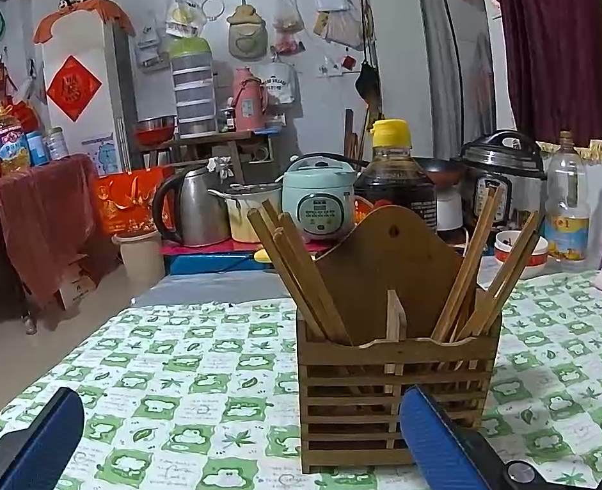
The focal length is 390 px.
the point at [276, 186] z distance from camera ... 106 centimeters
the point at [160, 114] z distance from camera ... 244 centimeters
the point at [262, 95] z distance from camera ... 211 centimeters
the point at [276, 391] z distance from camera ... 39 centimeters
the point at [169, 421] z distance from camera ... 34 centimeters
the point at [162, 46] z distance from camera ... 226 centimeters
